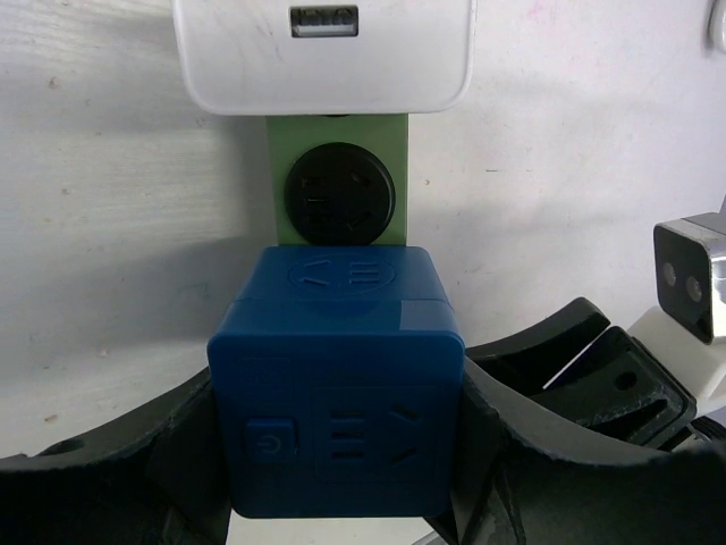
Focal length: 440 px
If a portrait-mode effect kept the foreground crisp and blurred the background, which of the black round socket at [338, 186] or the blue cube plug would end up blurrier? Return JSON. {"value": "the black round socket"}
Lowering the maximum range of a depth filter until one of the black round socket or the blue cube plug is dropped, which goes first? Return JSON. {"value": "the black round socket"}
